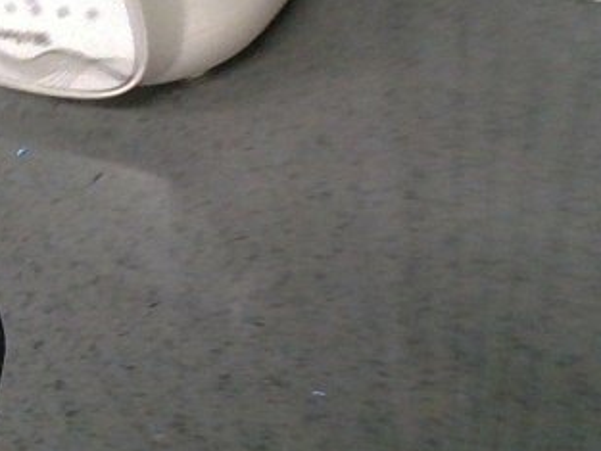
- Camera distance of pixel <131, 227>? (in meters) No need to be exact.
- 0.33 m
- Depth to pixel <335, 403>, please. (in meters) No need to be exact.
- 0.26 m
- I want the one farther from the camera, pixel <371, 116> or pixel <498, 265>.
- pixel <371, 116>
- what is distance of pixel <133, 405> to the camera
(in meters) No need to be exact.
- 0.28 m
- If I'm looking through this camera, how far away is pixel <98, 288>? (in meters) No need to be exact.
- 0.31 m
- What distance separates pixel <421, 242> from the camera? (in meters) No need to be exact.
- 0.30 m
